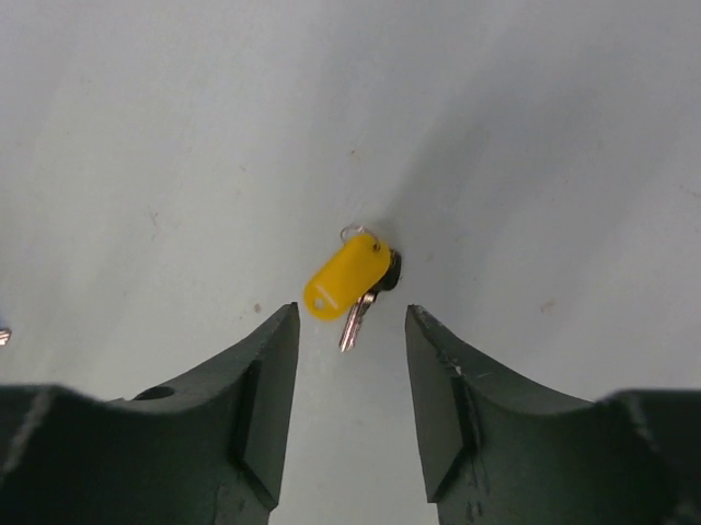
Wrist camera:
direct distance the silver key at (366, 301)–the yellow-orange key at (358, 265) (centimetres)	1.9
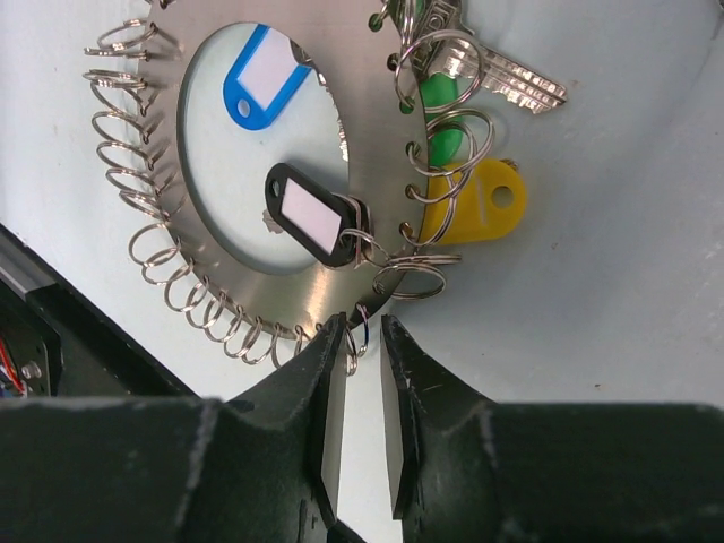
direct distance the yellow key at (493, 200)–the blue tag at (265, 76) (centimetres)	8.8
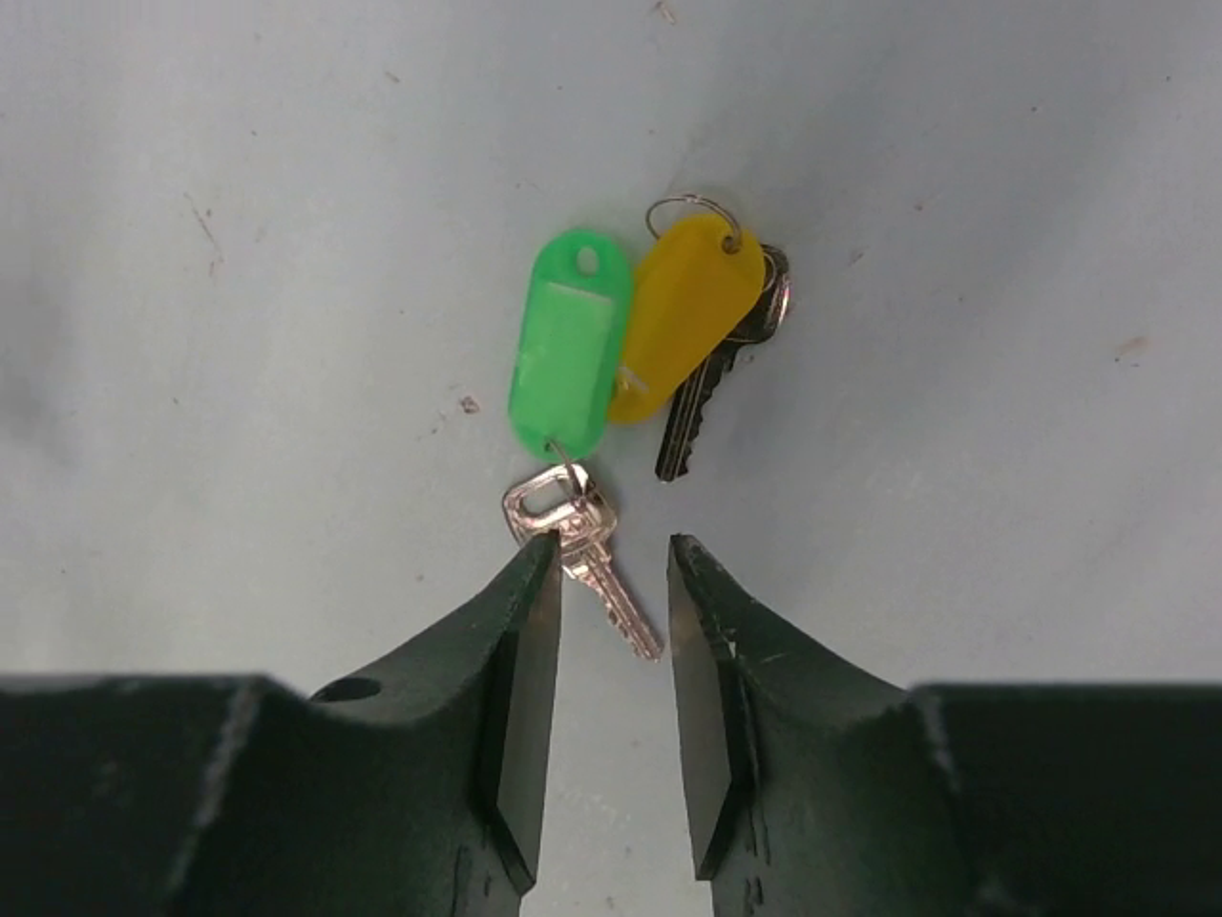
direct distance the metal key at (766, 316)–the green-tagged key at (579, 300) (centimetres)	3.9
